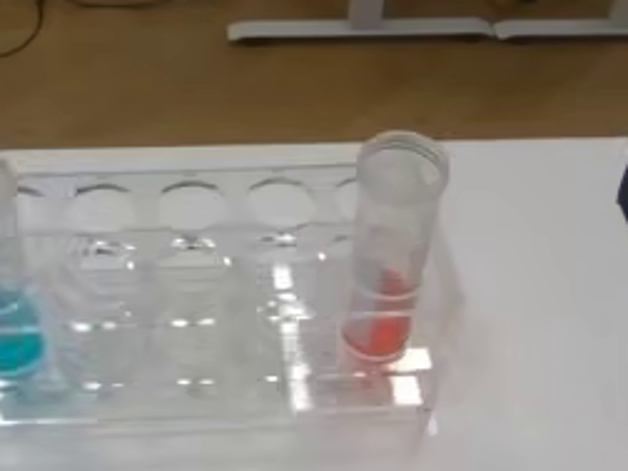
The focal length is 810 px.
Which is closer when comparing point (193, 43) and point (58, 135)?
point (58, 135)

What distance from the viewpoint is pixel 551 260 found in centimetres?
41.0

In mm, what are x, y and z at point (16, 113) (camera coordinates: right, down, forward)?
(-593, -242, 1546)

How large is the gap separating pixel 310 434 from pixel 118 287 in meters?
0.099

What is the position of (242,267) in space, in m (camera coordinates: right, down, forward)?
(-0.029, 0.013, 0.324)

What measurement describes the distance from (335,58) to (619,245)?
1381mm

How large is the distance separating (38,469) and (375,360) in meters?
0.140

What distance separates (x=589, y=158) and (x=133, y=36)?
1.460 meters

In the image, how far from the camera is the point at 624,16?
183.6 centimetres

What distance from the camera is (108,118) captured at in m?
1.554

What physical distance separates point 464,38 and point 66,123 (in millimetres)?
903

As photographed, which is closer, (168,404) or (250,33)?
(168,404)

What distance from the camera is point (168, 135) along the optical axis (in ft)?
5.030

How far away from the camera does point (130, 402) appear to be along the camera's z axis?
0.335 metres

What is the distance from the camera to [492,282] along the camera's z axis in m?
0.398

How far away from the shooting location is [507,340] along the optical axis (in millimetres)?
375

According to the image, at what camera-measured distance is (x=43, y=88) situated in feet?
5.257

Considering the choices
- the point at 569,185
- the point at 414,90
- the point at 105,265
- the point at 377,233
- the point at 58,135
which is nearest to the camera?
the point at 377,233

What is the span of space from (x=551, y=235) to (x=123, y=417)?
0.761 feet

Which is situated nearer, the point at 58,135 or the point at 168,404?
the point at 168,404

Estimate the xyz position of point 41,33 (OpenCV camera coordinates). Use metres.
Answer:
(-0.611, -0.451, 1.737)

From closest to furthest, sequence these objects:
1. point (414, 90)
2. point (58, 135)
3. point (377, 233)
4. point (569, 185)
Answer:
point (377, 233) → point (569, 185) → point (58, 135) → point (414, 90)

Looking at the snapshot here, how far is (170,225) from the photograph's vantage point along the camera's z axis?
32.5 centimetres
